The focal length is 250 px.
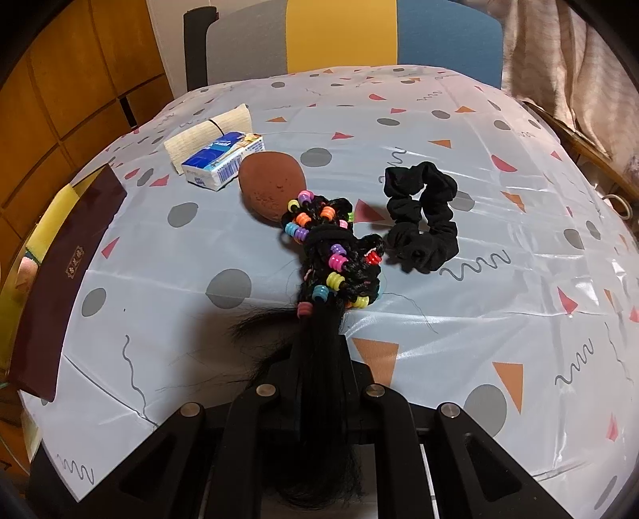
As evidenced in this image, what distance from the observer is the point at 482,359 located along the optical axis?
0.360ft

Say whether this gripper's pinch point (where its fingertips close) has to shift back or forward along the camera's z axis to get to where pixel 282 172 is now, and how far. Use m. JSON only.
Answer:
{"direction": "forward", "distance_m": 0.022}

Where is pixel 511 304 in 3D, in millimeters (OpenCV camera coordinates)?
(128, 17, 125)

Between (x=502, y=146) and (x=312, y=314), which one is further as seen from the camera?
(x=502, y=146)

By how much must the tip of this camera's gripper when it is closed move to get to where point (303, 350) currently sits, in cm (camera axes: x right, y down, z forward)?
(-0.6, -1.0, -3.9)

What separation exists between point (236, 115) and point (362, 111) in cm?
18.5

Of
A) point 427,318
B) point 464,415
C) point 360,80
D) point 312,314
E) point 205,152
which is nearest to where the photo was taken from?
point 464,415

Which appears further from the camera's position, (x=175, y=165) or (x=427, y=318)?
(x=175, y=165)

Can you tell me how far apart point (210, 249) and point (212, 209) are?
46mm

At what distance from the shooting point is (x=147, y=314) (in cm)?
13.7

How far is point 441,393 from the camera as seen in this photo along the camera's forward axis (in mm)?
104

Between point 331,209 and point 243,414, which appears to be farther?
point 331,209

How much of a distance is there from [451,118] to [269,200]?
0.316 meters

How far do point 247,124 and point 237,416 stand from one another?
0.947 ft

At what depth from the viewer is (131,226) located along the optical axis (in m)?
0.191

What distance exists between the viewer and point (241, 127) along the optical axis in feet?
0.772

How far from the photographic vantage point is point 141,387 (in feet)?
0.359

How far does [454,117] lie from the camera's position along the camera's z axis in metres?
0.267

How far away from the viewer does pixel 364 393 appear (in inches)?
2.95

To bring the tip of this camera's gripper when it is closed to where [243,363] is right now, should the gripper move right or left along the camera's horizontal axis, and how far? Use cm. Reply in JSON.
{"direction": "left", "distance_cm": 4.0}

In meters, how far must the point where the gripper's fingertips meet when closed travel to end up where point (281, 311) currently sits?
0.028

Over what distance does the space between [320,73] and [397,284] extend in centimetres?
78.9

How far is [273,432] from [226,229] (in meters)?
0.151

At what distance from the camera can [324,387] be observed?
0.078 metres

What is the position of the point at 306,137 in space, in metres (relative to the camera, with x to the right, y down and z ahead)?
(-0.013, -0.162, 0.249)

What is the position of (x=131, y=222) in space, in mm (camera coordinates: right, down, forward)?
(-190, -57, 194)

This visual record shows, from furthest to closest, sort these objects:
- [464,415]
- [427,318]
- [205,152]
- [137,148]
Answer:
[137,148] → [205,152] → [427,318] → [464,415]
